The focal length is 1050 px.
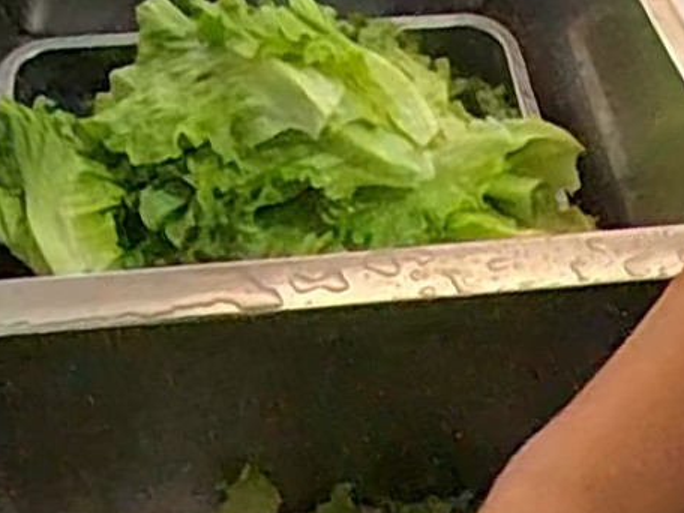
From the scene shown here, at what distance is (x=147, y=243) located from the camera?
658 mm

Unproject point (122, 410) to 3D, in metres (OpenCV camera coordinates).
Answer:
(-0.112, 0.079, 0.535)

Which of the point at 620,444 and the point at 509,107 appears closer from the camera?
the point at 620,444

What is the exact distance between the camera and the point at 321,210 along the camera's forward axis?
2.034 ft

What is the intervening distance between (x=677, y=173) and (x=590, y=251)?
0.843 feet

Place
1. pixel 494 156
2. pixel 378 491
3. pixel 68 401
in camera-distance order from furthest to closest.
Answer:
pixel 494 156
pixel 378 491
pixel 68 401

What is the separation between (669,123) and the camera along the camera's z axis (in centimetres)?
71.3

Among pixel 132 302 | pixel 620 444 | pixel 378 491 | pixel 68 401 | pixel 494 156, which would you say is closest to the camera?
pixel 620 444

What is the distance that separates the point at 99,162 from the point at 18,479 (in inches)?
7.80

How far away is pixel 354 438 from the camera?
1.899ft

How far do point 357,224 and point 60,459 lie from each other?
0.216 m

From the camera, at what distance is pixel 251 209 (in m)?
0.623

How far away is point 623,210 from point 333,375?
0.840 ft

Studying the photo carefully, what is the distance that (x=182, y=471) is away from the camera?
1.856 feet

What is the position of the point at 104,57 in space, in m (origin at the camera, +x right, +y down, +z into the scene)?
(-0.176, -0.147, 0.776)

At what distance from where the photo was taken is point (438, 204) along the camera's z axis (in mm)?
640

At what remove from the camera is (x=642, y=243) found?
0.482 m

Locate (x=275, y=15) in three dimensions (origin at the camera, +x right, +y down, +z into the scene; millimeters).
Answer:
(-42, -152, 664)

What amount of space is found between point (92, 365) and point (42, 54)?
1.126 feet

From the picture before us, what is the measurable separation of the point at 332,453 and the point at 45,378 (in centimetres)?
16.3

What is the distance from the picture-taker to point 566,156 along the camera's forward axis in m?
0.699

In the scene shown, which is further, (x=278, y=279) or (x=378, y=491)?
(x=378, y=491)

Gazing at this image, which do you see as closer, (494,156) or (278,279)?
(278,279)
